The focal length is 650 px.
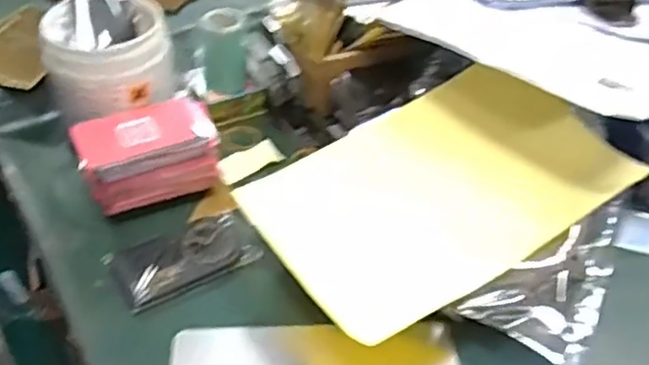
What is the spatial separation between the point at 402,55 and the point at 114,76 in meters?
0.237

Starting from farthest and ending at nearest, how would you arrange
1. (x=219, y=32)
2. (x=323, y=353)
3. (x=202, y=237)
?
(x=219, y=32) → (x=202, y=237) → (x=323, y=353)

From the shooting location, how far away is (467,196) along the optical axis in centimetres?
49.1

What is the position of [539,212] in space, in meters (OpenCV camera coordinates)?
(0.158, 0.022, 0.479)

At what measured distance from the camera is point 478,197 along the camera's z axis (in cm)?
49.1

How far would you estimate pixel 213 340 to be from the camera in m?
0.406

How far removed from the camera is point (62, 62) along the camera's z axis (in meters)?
0.477

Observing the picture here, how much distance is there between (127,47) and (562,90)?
1.051ft

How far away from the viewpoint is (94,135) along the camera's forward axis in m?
0.478

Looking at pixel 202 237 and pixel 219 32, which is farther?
pixel 219 32

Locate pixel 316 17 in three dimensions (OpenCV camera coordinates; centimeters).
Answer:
(-0.7, -15.6, 60.7)

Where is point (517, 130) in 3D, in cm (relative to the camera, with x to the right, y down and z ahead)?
(15.2, -4.1, 51.0)

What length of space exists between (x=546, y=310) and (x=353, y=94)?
0.242 metres

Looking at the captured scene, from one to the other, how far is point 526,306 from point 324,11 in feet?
1.057

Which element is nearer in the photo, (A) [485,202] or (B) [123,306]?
(B) [123,306]

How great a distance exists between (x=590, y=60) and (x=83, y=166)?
15.65 inches

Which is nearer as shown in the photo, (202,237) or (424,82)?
(202,237)

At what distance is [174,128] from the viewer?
491 mm

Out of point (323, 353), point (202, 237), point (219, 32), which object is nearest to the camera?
point (323, 353)

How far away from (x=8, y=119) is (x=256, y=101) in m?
0.214

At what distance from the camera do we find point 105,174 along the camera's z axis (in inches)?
18.37

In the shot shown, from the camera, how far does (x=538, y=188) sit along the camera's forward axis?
488 millimetres

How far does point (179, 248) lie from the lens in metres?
0.463
